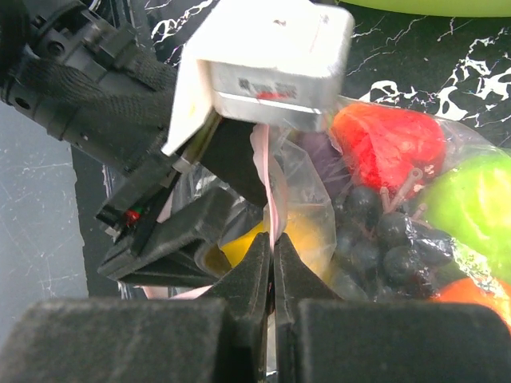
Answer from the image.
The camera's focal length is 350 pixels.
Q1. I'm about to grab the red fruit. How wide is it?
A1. 6.1 centimeters

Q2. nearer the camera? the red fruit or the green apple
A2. the green apple

